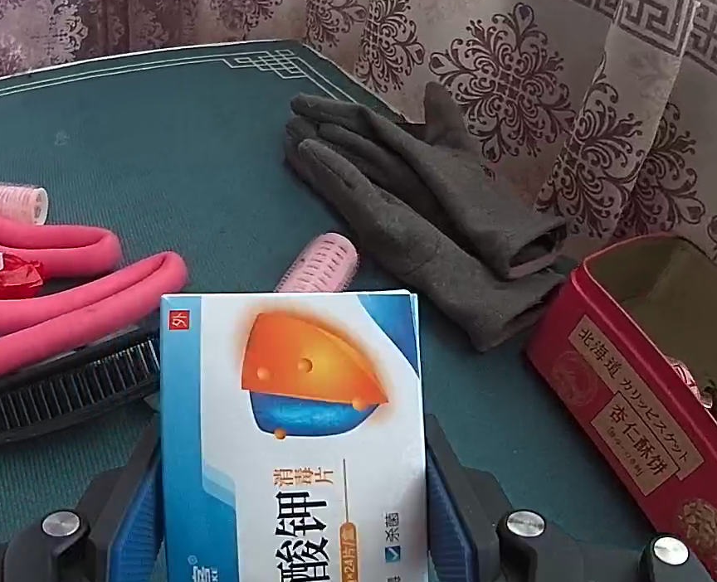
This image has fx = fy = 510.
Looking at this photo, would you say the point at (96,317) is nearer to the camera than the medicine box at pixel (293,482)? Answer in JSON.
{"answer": false}

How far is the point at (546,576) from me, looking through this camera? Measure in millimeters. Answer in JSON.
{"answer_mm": 66}

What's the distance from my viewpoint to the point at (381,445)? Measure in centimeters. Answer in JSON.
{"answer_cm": 9.9}

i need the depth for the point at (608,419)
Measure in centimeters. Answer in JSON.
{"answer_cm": 22.2}

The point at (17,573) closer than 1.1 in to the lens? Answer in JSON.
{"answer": false}

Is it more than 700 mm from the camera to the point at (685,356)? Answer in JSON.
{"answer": false}

